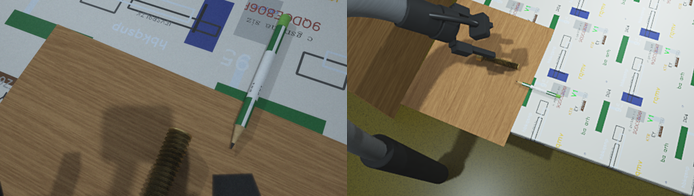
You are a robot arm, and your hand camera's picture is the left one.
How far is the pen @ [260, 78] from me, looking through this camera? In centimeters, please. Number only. 27.2
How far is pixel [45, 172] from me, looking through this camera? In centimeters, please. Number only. 26.6
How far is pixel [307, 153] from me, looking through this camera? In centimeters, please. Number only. 25.5
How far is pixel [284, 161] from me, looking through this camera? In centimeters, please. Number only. 25.4
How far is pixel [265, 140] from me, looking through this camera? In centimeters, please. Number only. 26.1
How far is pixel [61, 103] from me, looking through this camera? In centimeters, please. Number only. 28.8
